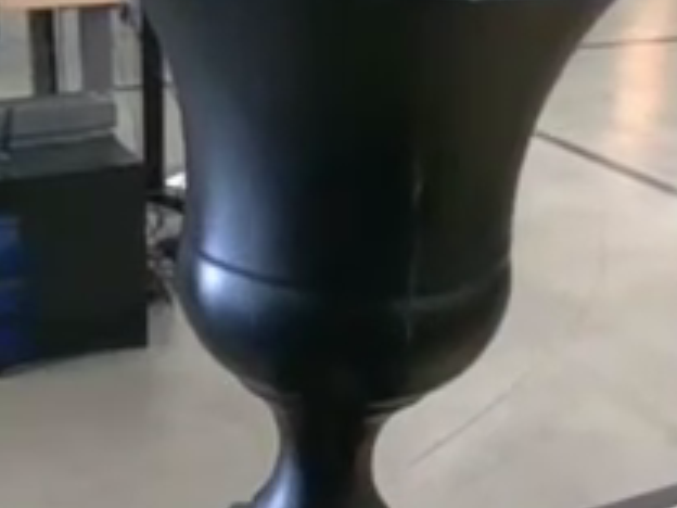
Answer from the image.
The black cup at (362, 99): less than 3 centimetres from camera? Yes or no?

No.

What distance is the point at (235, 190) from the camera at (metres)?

0.078 metres.

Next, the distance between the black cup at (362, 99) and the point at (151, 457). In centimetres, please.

219.0 centimetres.

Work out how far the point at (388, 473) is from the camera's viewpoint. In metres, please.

2.194 metres.

